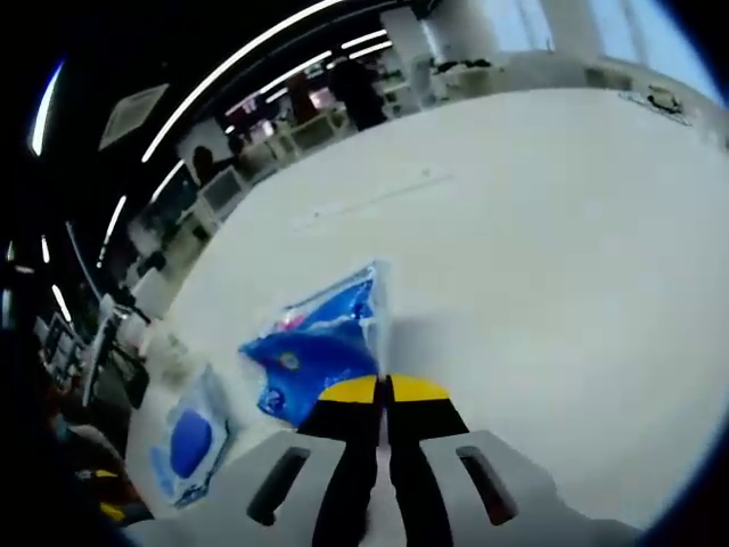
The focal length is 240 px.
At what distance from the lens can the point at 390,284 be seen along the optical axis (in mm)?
232

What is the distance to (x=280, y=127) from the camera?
294.6cm

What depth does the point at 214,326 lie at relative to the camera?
31.2 centimetres

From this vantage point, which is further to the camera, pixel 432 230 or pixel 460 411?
pixel 432 230

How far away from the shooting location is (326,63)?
2287 millimetres

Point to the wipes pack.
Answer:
(188, 442)

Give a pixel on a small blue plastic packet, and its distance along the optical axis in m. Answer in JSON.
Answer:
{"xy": [320, 345], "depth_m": 0.136}

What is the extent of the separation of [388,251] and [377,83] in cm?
253.0

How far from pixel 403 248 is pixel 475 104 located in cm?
70.1

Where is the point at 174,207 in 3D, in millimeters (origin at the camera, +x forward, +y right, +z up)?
(3126, -3594, 1051)

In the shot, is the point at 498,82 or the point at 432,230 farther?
the point at 498,82

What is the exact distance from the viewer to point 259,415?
17.7cm

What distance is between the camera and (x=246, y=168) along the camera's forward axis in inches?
95.23

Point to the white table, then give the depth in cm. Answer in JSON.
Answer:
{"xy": [547, 228], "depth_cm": 19.5}

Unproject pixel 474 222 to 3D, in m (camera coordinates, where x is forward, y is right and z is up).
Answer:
(0.244, 0.107, 0.047)

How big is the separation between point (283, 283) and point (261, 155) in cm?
286.9

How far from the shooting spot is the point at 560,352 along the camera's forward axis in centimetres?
12.1

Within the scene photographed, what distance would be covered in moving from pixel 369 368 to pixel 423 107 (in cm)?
214.7

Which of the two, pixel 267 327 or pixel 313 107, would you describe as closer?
pixel 267 327

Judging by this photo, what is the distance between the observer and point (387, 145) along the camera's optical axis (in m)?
0.564
